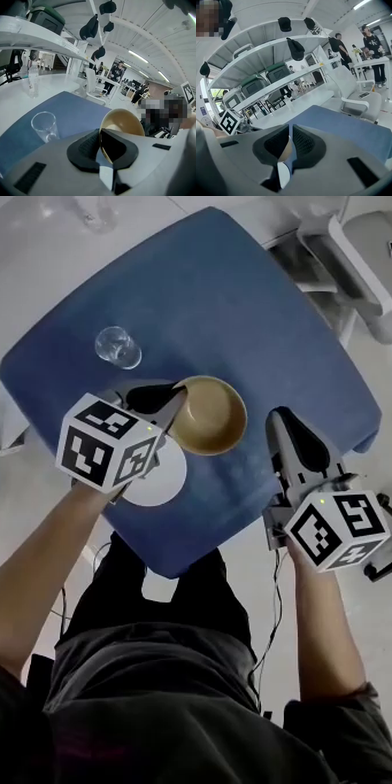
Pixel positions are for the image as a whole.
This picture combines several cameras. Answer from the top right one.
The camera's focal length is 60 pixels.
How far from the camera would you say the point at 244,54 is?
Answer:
355 mm
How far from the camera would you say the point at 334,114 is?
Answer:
341 mm
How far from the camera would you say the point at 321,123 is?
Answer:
331 mm
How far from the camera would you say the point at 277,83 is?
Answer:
483 mm
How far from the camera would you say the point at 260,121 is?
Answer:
862 mm
